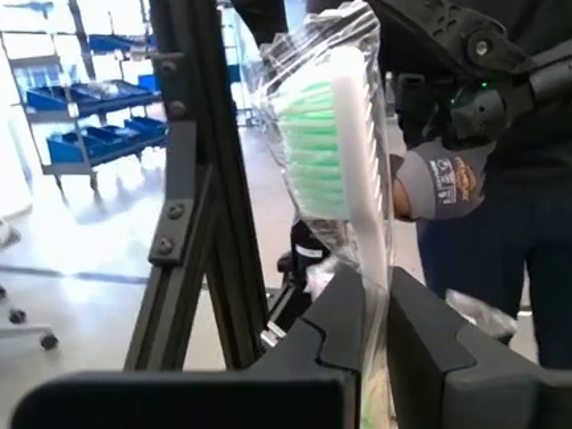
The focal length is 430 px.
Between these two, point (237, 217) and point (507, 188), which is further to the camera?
point (507, 188)

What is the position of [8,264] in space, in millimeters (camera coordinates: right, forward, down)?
(-1860, 3100, 334)

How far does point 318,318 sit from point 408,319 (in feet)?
0.05

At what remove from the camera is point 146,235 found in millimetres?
3266

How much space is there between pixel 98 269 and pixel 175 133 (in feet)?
9.24

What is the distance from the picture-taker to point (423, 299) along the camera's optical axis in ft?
0.27

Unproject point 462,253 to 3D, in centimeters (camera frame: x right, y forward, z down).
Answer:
(28.5, 66.7, 6.3)

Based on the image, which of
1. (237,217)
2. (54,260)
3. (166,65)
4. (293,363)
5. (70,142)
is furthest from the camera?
(70,142)

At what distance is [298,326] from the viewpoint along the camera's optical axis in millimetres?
72

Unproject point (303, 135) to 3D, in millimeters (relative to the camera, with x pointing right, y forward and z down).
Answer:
(3, 74, -13)

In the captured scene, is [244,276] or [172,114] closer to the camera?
[172,114]

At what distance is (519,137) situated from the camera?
531mm

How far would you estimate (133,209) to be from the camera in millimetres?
3867

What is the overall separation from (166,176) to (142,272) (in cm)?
260.9

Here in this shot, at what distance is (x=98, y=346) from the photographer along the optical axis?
2.02 meters

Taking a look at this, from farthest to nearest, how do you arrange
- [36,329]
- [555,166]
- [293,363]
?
[36,329] > [555,166] > [293,363]

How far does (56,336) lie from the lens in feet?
7.04

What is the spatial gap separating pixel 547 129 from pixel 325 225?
21.68 inches

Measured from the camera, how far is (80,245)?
3244 mm

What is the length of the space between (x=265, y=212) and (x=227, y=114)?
319.7 centimetres

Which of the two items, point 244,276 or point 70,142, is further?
point 70,142

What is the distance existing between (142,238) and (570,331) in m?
2.92

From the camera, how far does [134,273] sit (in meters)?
2.69
